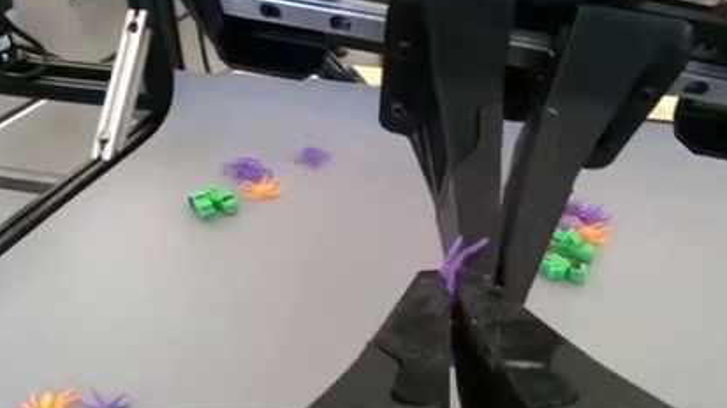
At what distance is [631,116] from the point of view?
0.149 metres

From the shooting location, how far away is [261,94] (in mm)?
621

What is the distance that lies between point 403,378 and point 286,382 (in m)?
0.271

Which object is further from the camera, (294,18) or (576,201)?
(576,201)

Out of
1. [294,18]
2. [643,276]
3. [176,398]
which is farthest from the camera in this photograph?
[643,276]

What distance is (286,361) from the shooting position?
1.087 feet

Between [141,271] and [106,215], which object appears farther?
[106,215]

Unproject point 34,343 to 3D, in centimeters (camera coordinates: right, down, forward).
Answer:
(-19.3, 8.3, 34.3)

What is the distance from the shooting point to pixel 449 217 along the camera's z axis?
13.4 centimetres

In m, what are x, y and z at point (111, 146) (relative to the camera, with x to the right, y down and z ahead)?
(-0.230, -0.053, 0.535)

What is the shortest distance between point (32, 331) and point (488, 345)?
35.6 cm

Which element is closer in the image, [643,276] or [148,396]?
[148,396]

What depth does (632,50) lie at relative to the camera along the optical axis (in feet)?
0.432

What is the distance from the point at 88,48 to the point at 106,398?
120.10 inches

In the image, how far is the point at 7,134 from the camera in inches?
95.17

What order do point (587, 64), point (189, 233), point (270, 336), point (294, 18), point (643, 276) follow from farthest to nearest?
1. point (189, 233)
2. point (643, 276)
3. point (270, 336)
4. point (294, 18)
5. point (587, 64)

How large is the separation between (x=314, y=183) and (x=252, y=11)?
334mm

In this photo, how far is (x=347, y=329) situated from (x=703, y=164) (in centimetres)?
37.8

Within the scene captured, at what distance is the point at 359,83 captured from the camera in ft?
1.912

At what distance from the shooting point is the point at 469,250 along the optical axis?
0.124m

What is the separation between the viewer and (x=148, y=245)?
0.423m

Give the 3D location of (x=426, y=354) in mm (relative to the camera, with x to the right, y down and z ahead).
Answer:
(8, 19, 71)

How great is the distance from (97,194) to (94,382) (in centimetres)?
20.5
